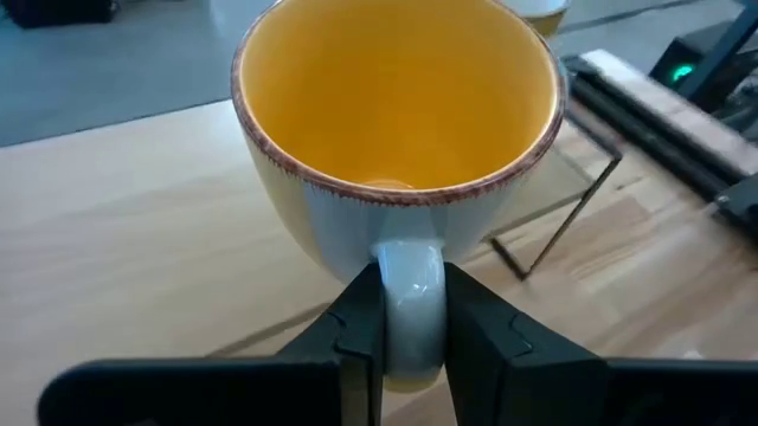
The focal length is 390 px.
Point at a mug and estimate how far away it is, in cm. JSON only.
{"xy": [398, 96], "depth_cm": 14.4}
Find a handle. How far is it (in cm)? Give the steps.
Pixel: (411, 265)
Edge pixels: (406, 240), (420, 386)
Apparent size = sqrt((420 - 406)^2 + (386 - 240)^2) = 147 px
Physical size: about 3.3 cm
Distance = focal length * physical size / apparent size = 390 * 3.3 / 147 = 8.8 cm
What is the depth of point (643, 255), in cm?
44.8
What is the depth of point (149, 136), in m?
0.28
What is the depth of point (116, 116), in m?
1.76
